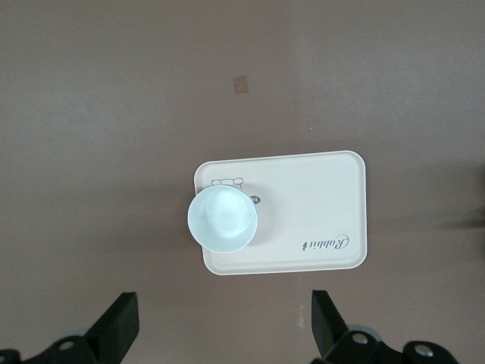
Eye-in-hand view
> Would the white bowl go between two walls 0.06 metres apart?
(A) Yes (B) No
(B) No
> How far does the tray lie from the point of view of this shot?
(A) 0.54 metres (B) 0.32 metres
(A) 0.54 metres
